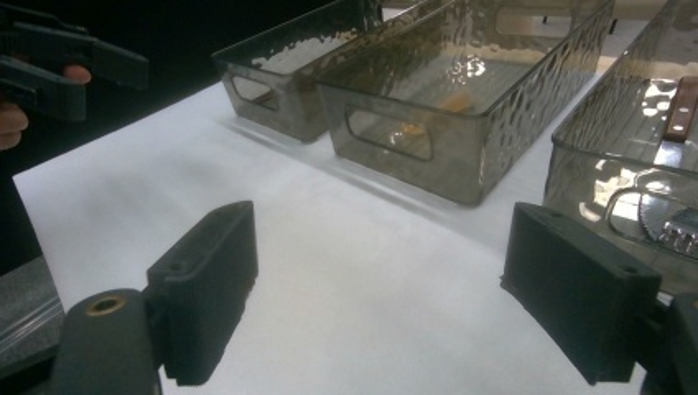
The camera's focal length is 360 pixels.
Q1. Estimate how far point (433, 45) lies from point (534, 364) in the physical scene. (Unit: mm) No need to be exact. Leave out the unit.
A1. 348

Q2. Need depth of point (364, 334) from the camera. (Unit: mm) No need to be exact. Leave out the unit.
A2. 203

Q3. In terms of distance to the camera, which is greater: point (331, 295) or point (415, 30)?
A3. point (415, 30)

